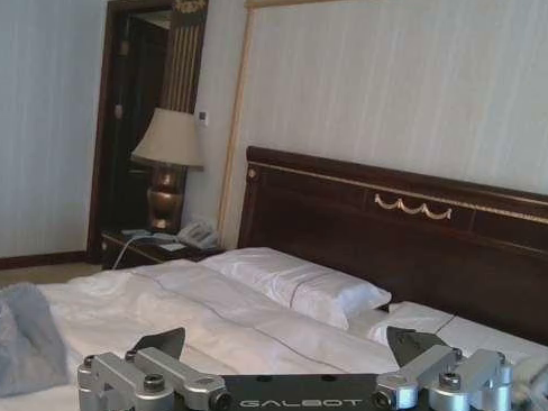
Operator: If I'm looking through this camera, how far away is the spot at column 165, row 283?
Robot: 1.671m.
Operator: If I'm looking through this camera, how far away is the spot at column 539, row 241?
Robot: 1.658m.
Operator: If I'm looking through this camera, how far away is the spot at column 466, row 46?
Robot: 1.878m.
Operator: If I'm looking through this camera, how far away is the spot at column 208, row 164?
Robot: 2.819m.
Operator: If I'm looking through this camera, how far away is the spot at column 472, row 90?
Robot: 1.862m.
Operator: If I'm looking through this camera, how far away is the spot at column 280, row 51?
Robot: 2.467m.
